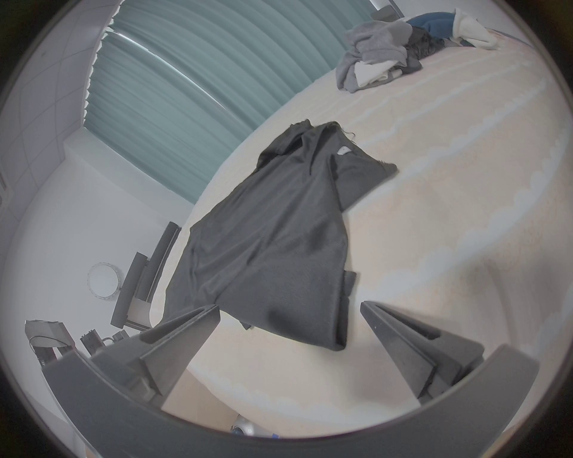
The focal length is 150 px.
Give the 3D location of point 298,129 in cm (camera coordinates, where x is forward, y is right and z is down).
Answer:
(25.1, 2.3, -18.1)

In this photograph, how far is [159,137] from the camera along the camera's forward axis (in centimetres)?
141.1

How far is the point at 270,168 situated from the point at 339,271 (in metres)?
0.250

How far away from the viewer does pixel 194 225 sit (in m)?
0.573

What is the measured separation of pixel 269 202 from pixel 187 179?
7.685ft

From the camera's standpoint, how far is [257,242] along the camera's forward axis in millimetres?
188

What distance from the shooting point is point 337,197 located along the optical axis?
146 millimetres

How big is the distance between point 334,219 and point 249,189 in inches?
9.07

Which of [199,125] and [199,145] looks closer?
[199,125]

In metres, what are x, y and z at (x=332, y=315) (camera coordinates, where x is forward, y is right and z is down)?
(0.090, 0.030, 0.056)

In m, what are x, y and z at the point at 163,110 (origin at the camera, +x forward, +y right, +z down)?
(1.155, -1.371, -1.324)

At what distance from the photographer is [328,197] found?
14.7cm

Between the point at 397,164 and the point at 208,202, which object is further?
the point at 208,202

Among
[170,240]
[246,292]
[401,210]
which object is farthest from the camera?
[170,240]

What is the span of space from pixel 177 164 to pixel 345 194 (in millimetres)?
2393

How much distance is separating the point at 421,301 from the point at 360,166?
5.14 inches

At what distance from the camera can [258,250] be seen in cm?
17.9

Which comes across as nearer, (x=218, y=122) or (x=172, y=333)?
(x=172, y=333)

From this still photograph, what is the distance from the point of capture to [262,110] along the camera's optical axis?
1.273 meters

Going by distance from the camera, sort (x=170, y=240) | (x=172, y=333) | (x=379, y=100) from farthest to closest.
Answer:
1. (x=170, y=240)
2. (x=379, y=100)
3. (x=172, y=333)

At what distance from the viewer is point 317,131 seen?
0.216 meters

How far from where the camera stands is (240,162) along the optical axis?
632mm

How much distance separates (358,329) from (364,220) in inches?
3.11
